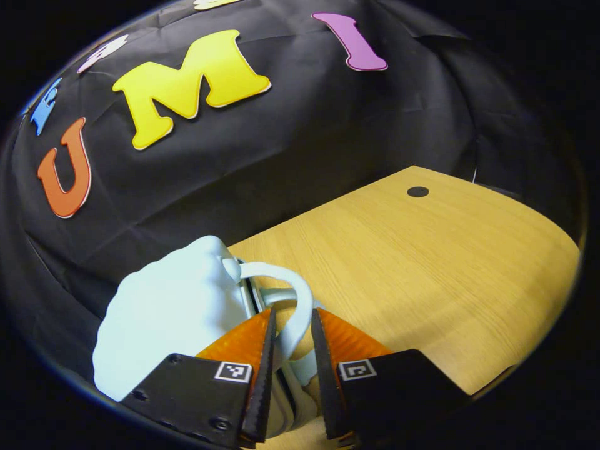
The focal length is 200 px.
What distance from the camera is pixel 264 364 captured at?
0.070 m

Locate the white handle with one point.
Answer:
(296,300)

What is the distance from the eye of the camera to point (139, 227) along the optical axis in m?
0.382

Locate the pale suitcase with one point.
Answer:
[171, 312]

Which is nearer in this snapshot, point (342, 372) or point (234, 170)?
point (342, 372)

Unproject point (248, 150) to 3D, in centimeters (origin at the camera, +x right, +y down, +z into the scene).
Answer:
(-10.9, -18.2, 39.2)

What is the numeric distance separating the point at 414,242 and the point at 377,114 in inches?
15.76

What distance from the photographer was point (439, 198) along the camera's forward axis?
0.356m

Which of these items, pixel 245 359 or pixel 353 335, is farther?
pixel 353 335

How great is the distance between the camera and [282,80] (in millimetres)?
336

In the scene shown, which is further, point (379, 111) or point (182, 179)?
point (379, 111)

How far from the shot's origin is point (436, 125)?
46.6 centimetres

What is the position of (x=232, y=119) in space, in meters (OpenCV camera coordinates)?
(-0.139, -0.253, 0.351)

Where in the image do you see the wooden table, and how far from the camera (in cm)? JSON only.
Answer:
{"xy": [427, 262], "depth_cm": 24.2}

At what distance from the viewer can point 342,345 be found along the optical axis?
3.39 inches

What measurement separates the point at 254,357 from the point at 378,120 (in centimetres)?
59.0

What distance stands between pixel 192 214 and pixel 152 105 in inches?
12.69

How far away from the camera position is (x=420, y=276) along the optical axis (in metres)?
0.229

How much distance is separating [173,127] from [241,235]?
34.2cm

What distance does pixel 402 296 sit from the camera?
0.705ft
